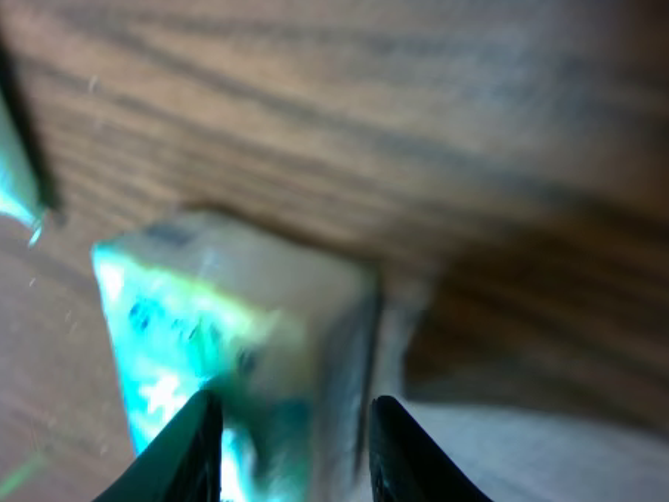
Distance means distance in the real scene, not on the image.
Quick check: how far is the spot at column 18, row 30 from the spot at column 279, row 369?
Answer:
Around 102 millimetres
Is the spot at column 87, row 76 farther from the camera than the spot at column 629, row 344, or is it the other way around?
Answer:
The spot at column 87, row 76
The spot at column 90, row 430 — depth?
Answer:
Around 183 millimetres
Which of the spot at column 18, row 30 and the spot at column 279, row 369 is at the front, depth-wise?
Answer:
The spot at column 279, row 369
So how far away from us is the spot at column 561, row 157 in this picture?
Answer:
Around 70 millimetres
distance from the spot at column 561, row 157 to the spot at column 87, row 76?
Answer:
Around 98 millimetres
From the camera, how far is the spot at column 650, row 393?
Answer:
Around 79 millimetres
